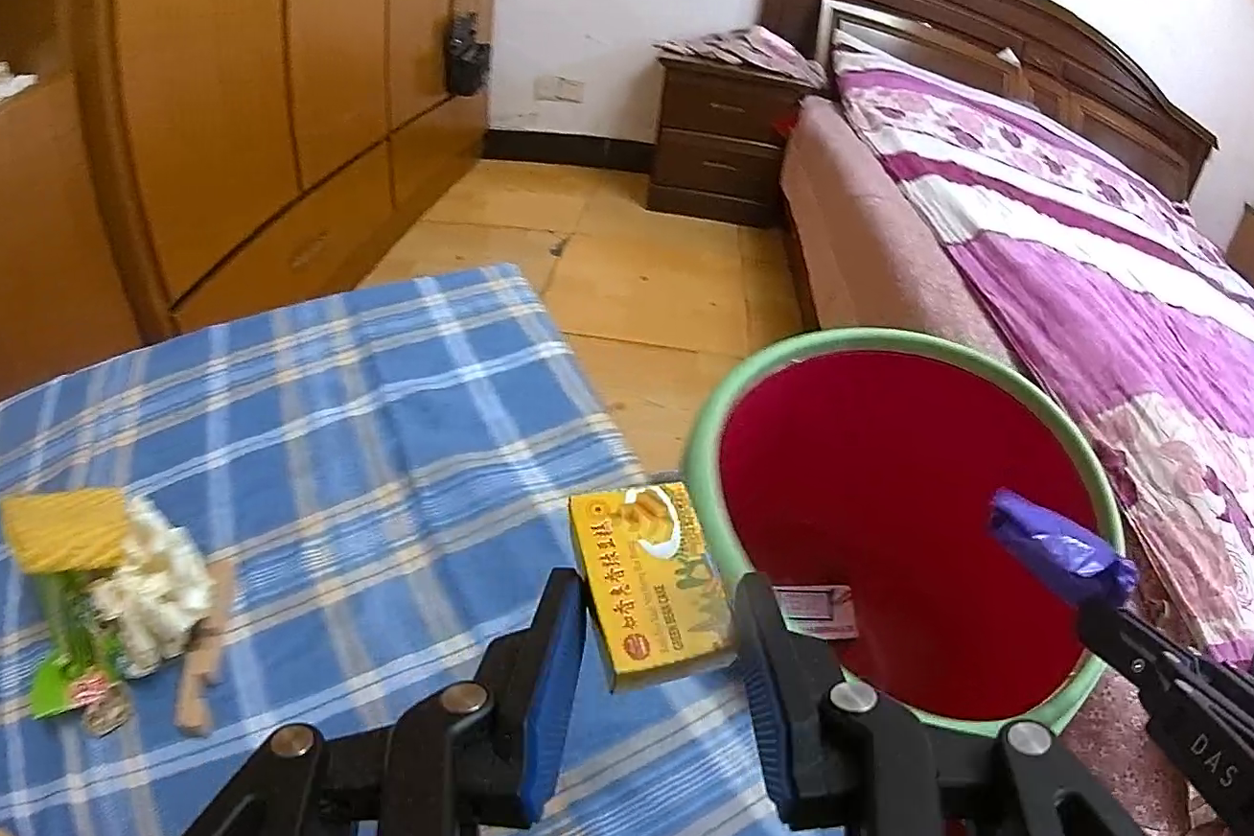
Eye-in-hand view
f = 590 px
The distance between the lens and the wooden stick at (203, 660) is 16 cm.
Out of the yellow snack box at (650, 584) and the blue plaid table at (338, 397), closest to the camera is the yellow snack box.
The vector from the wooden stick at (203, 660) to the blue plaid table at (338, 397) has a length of 16 cm.
